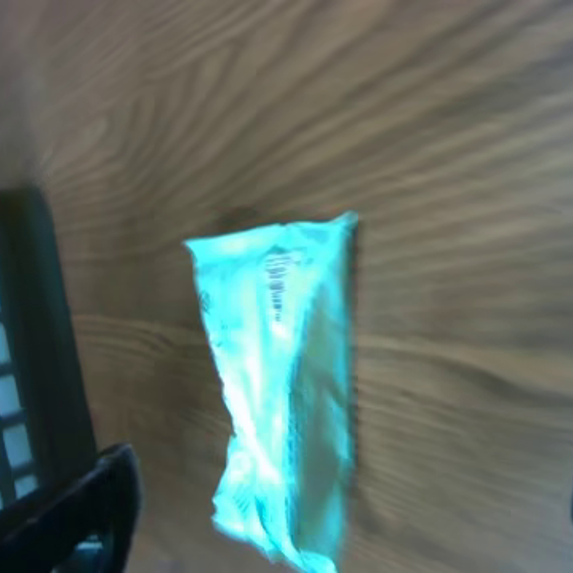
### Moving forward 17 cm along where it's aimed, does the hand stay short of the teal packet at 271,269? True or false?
false

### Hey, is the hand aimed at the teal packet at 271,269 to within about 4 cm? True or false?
true

